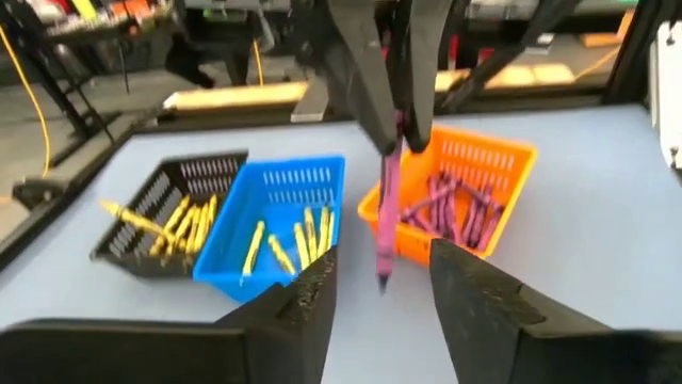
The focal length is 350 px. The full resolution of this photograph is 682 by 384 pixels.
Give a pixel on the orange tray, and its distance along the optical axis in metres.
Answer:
(501, 170), 0.355 metres

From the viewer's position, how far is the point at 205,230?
37.5 centimetres

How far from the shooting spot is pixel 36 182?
457 millimetres

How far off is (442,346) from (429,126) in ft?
0.63

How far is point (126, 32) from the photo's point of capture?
165.5 centimetres

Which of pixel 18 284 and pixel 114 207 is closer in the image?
pixel 114 207

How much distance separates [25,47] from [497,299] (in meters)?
2.49

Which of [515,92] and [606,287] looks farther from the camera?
[515,92]

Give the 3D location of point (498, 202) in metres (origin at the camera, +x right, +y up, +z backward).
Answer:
(0.148, -0.006, -0.331)

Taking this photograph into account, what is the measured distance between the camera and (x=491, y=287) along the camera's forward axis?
7.1 cm

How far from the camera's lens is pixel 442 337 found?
264 mm

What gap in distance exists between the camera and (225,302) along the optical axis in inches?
12.37

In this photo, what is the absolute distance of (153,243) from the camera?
36.6cm

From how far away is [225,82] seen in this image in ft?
8.41

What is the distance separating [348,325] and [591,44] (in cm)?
308.3

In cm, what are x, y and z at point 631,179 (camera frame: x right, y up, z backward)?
(29.6, 1.6, -35.2)

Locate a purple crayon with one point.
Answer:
[385, 218]

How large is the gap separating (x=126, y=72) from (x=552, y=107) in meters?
3.98

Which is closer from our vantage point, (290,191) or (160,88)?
(290,191)
